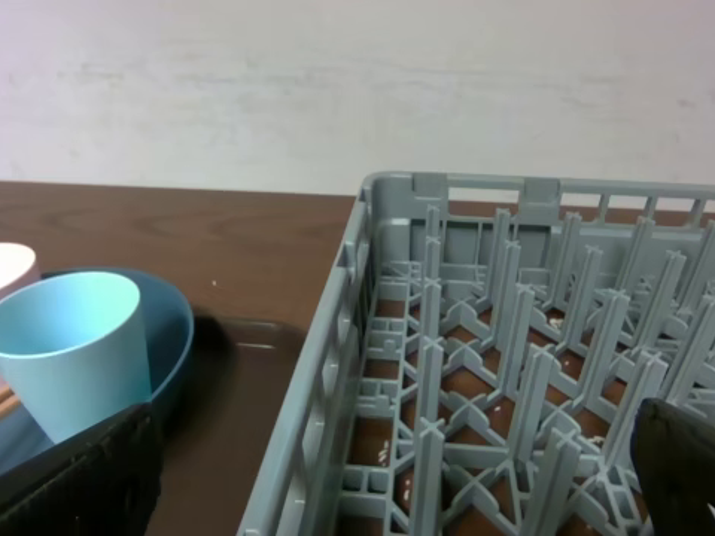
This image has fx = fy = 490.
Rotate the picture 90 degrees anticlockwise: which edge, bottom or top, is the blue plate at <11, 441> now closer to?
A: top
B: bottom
B
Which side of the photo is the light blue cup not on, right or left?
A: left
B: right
B
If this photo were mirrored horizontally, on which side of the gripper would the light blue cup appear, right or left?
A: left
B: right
B
